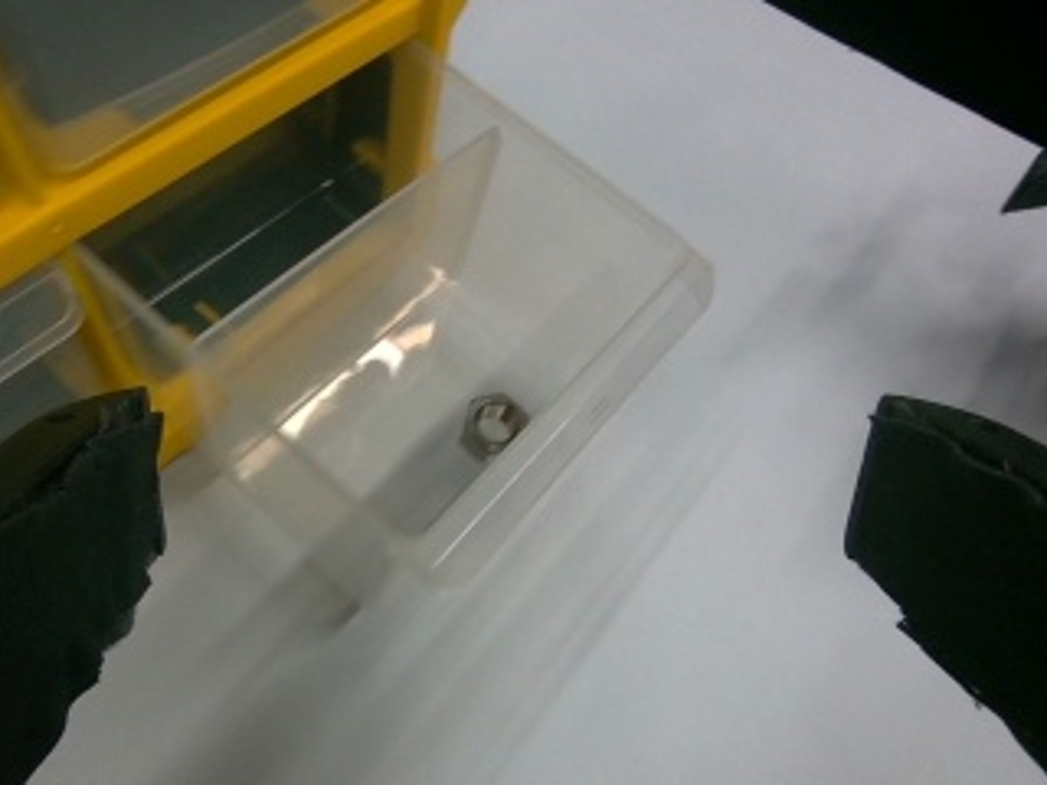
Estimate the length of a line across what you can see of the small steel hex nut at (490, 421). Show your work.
Physical size: about 2.5 cm
Edge pixels: (464, 448), (513, 399)
Apparent size = sqrt((513 - 464)^2 + (448 - 399)^2) = 69 px
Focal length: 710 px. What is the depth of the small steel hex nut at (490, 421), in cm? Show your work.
Depth = focal length * physical size / apparent size = 710 * 2.5 / 69 = 25.7 cm
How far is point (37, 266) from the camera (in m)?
0.155
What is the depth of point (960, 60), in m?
0.448
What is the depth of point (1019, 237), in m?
0.360
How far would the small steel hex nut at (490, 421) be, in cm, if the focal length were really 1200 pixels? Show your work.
Depth = focal length * physical size / apparent size = 1200 * 2.5 / 69 = 43.5 cm
